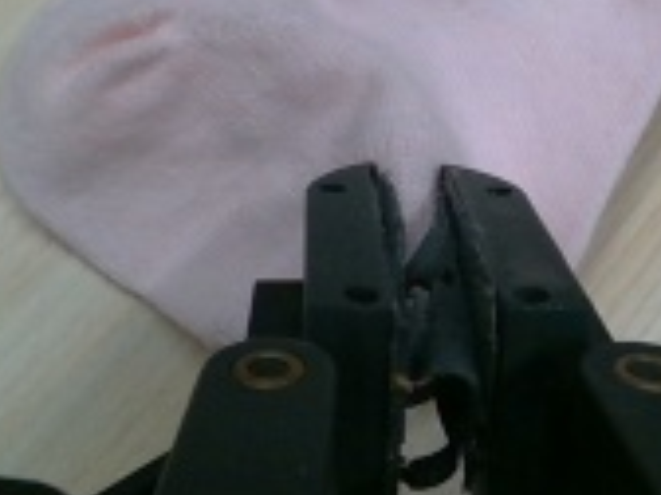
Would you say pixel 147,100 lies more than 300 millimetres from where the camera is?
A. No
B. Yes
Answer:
A
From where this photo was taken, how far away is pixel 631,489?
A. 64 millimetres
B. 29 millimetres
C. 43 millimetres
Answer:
A
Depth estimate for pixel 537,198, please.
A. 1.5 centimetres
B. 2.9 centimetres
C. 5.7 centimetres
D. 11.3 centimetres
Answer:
D
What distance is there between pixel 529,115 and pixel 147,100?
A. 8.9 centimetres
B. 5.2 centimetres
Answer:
B
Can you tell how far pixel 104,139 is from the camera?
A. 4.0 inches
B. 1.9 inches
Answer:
A
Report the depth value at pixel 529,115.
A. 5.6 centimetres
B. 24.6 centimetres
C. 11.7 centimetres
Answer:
C
